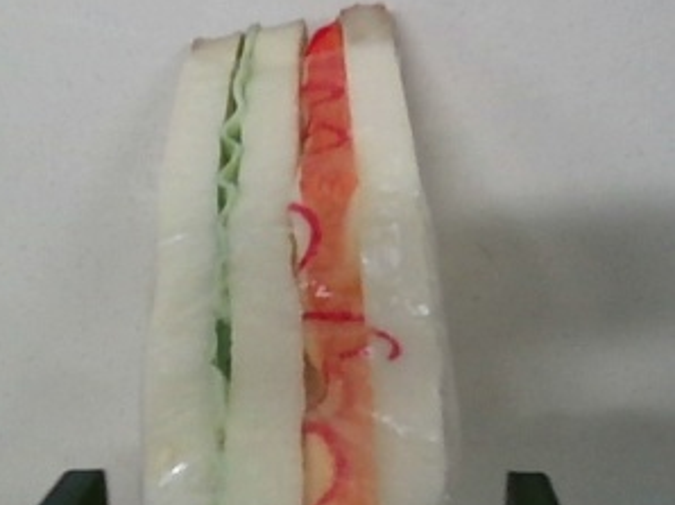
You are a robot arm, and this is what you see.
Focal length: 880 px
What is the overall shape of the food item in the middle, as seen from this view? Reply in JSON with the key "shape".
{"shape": "long wedge, narrower at the top"}
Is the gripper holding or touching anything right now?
No, its two dark fingertips are apart and not touching anything.
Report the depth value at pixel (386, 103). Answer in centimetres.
18.0 cm
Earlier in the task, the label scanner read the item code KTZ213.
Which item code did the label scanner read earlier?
KTZ213
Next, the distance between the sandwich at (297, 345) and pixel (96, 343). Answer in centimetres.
8.8 cm
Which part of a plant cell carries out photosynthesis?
The chloroplast
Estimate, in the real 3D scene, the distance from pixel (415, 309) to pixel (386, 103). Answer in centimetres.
4.8 cm
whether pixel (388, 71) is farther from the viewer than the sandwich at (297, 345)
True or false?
true
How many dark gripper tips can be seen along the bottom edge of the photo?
Two dark gripper tips can be seen.
